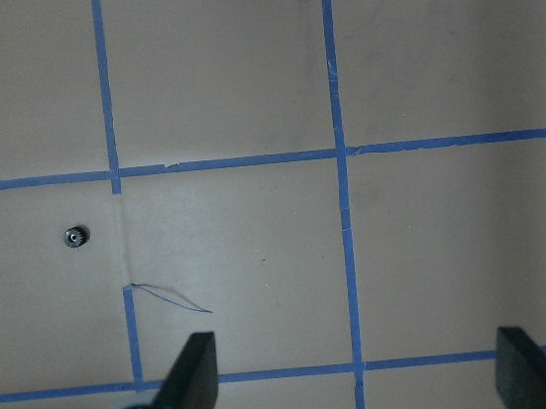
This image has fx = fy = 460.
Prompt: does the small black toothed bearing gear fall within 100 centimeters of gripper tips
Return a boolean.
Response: true

